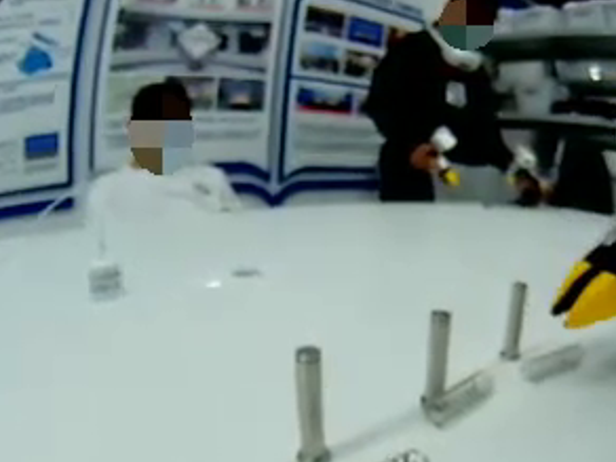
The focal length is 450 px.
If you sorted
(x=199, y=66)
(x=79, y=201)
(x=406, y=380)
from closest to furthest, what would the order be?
(x=406, y=380), (x=79, y=201), (x=199, y=66)

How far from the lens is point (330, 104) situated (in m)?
2.468

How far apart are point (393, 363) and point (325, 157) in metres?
2.291

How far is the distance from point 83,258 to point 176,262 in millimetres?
174

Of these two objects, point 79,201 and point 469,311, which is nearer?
point 469,311

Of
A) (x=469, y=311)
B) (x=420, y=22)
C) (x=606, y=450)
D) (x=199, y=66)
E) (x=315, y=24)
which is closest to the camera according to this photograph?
(x=606, y=450)

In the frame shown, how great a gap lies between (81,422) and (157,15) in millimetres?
2126

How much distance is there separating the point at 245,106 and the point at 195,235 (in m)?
1.594

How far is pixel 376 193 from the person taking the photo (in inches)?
108.29

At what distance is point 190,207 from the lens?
1.315 meters

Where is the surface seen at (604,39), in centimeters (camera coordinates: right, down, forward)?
(154.3, -116.8, 195.1)

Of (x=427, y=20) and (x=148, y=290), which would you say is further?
(x=427, y=20)

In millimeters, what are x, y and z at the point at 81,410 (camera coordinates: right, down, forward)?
(-146, 98, 234)

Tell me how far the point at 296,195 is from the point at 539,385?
2265 millimetres

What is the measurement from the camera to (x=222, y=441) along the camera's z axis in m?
0.210

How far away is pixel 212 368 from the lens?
0.293m

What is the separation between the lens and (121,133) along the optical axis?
1946 mm

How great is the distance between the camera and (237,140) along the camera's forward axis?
7.412 ft

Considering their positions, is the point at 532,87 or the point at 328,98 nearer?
the point at 328,98

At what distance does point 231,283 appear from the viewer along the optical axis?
1.608ft

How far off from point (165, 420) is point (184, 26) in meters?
2.146

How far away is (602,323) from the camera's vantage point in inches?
13.77

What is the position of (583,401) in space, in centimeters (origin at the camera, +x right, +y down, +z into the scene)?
(16.7, 10.5, 22.3)
